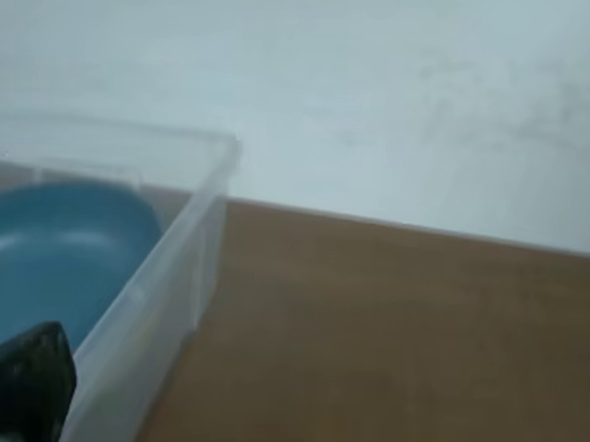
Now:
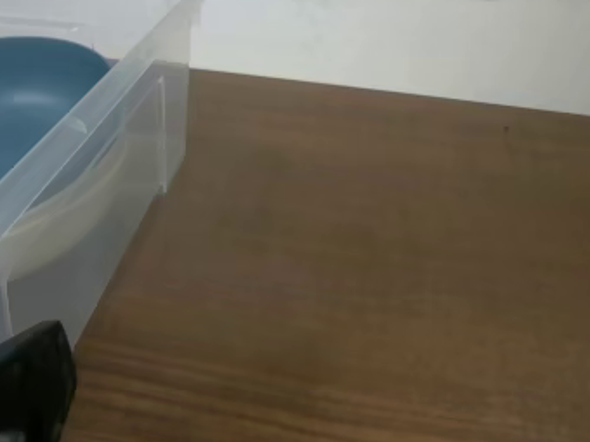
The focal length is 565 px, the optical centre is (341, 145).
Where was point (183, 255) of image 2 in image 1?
[210, 396]
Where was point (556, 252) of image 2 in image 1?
[566, 406]
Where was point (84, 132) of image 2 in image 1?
[142, 300]
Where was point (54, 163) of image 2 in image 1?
[118, 333]
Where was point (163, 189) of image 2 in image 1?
[194, 326]
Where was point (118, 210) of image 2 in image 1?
[156, 353]
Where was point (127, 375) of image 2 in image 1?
out of view
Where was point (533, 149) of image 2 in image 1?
[546, 293]
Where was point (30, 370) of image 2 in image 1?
on the gripper
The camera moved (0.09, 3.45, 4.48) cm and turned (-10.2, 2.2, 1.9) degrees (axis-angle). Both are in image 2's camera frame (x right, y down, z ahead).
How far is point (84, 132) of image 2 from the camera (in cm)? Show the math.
In image 1: (142, 300)
Lens distortion: small
Corrected for the turn = (142, 300) rotated by (10.2, -2.2, -1.9) degrees = (128, 204)
Parallax in y = 204 − 132 = 72 px
Pixels from centre = 204 − 145 = 59 px
Depth = (focal length × move down − pixels from centre × move ahead) ÷ parallax = (565 × 3.45 − 59 × 4.48) ÷ 72 = (1949.25 − 264.32) ÷ 72 = 1684.93 ÷ 72 = 23.4 cm
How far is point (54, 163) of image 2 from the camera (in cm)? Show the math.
In image 1: (118, 333)
Lens distortion: small
Corrected for the turn = (118, 333) rotated by (10.2, -2.2, -1.9) degrees = (107, 236)
Parallax in y = 236 − 163 = 73 px
Pixels from centre = 236 − 145 = 91 px
Depth = (focal length × move down − pixels from centre × move ahead) ÷ parallax = (565 × 3.45 − 91 × 4.48) ÷ 73 = (1949.25 − 407.68) ÷ 73 = 1541.57 ÷ 73 = 21.1 cm
